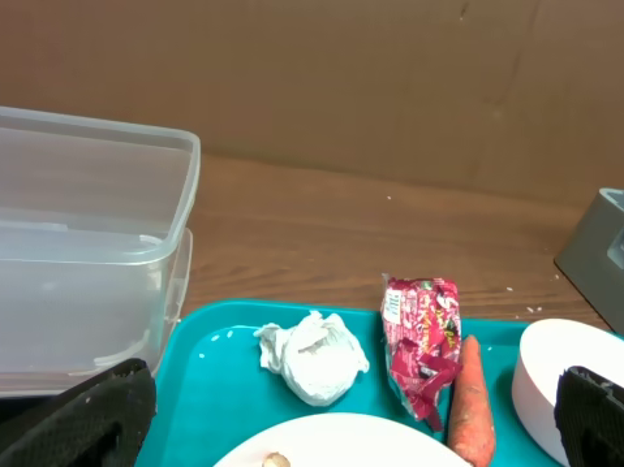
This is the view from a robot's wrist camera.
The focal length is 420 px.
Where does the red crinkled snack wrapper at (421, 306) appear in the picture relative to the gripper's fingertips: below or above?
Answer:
In the picture, the red crinkled snack wrapper at (421, 306) is above the gripper's fingertips.
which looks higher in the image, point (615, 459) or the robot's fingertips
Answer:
The robot's fingertips are higher in the image.
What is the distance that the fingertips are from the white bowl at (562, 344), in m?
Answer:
I'd put it at 0.300 meters.
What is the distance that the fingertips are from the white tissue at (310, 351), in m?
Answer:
I'd put it at 0.195 meters.
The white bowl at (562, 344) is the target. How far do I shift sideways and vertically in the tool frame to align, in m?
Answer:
Aligning the claw with the white bowl at (562, 344) in gripper coordinates takes 0.166 meters to the right and 0.156 meters down.
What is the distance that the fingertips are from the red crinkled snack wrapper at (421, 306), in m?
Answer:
I'd put it at 0.258 meters.
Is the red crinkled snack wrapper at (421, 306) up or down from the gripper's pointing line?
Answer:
It's down in the gripper's frame.
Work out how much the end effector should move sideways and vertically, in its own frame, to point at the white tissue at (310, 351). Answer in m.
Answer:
Shift 0.030 meters to the left and 0.123 meters down.
